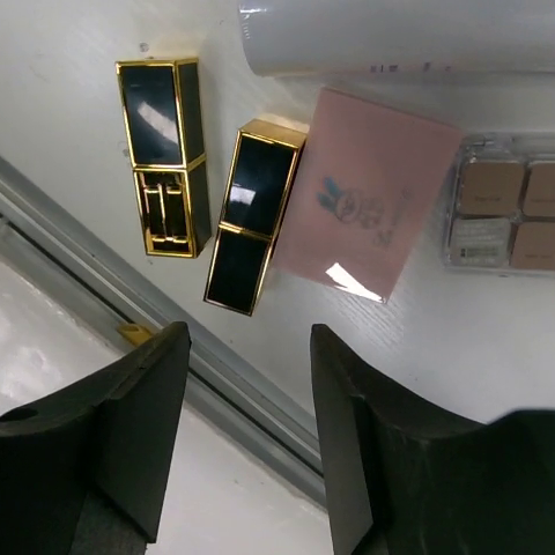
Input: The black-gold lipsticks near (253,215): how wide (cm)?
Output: About 2cm.
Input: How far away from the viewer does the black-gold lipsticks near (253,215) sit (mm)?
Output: About 170mm.
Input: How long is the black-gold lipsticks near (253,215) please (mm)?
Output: About 76mm.
